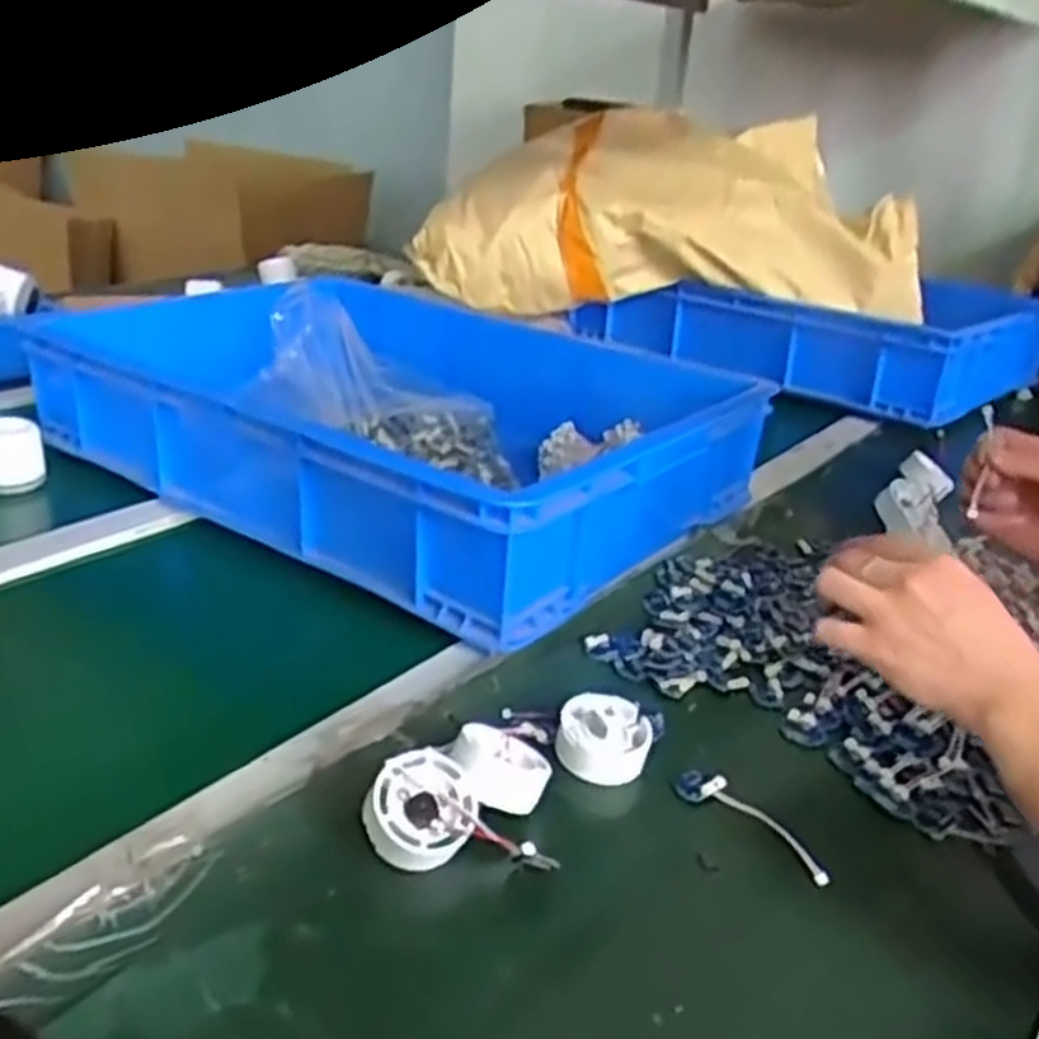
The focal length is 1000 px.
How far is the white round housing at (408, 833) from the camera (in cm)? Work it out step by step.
Edge pixels: (422, 748), (421, 872)
Actual size ≈ 6.5 cm
Size in the image = √((422 − 421)² + (872 − 748)²) = 124 px
Distance = focal length × actual size / size in the image = 1000 × 6.5 / 124 = 52.4 cm
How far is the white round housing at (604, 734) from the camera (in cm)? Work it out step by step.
Edge pixels: (554, 741), (653, 741)
Actual size ≈ 6.0 cm
Size in the image = 653 − 554 = 99 px
Distance = focal length × actual size / size in the image = 1000 × 6.0 / 99 = 60.6 cm
